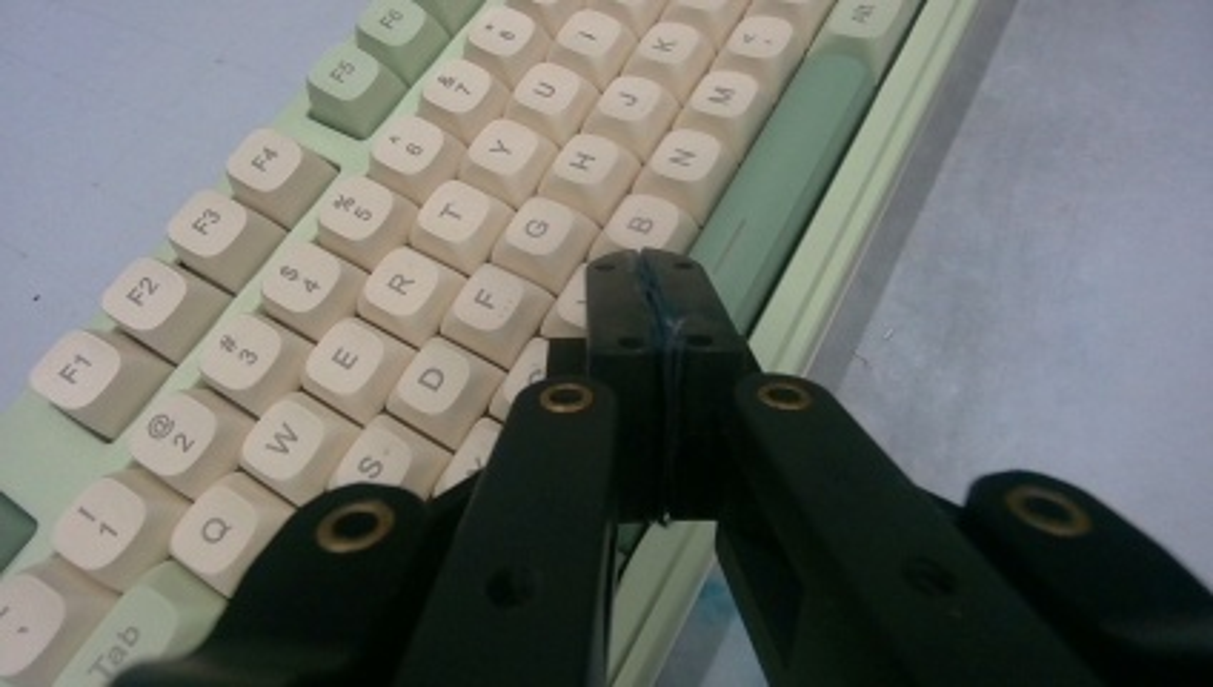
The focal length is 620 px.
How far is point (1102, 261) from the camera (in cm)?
13.8
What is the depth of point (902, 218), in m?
0.150
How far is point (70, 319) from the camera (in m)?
0.180
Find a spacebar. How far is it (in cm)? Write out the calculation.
Pixel: (782, 178)
Edge pixels: (742, 163), (818, 204)
Span in pixels = √((818 − 742)² + (204 − 163)²) = 86 px
True span ≈ 1.8 cm
Depth = focal length × true span ÷ span in pixels = 620 × 1.8 ÷ 86 = 13.0 cm
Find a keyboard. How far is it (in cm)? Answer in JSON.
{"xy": [510, 135], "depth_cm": 13.9}
